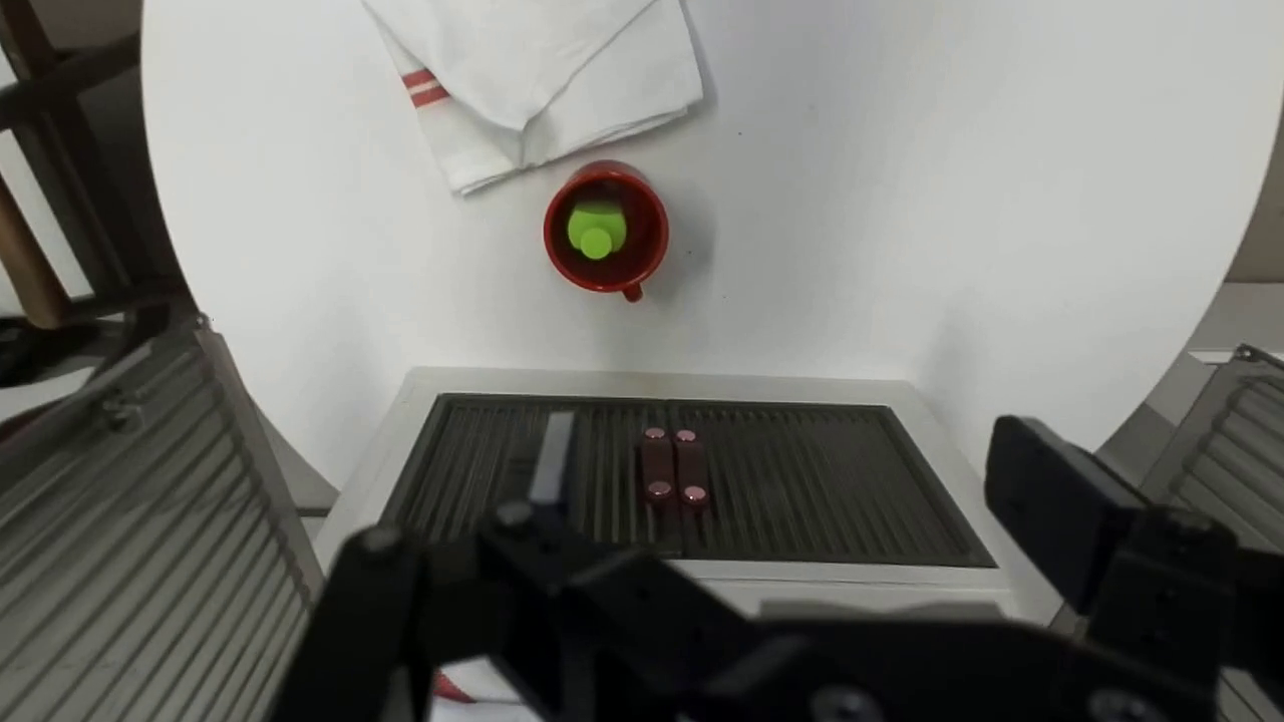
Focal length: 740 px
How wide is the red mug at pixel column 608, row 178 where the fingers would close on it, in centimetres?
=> 9.4 cm
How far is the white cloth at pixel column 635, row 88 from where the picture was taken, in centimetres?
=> 56.0 cm
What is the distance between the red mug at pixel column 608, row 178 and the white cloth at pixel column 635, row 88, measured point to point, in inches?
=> 3.1 in
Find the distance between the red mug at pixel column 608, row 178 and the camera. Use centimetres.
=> 53.9 cm
